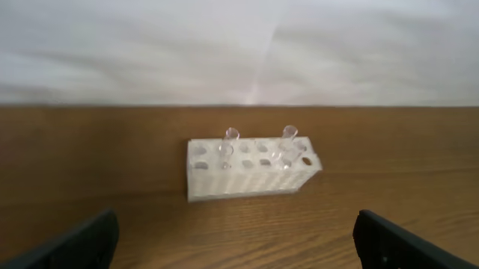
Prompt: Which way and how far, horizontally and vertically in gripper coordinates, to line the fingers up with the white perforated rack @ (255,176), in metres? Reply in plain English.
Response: The sideways and vertical offset from the gripper's axis to the white perforated rack @ (255,176) is 0.016 metres to the right and 0.129 metres down.

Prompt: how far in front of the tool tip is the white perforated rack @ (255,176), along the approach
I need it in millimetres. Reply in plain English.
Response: Moving straight along its axis, the tool tip reaches the level of the white perforated rack @ (255,176) after 207 millimetres.

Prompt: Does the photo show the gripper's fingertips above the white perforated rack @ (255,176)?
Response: No.

